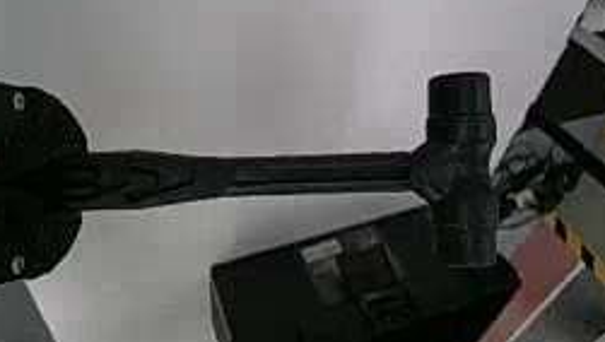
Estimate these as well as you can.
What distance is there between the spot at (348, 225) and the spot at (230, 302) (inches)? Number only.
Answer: 7.2
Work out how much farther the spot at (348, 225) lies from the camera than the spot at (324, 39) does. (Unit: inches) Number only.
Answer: 8.8
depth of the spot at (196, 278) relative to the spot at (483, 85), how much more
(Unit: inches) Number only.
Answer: 16.4
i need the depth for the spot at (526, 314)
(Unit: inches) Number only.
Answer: 159.4
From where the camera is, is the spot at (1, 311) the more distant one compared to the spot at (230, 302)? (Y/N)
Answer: Y
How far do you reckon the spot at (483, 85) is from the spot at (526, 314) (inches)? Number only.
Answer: 169.6
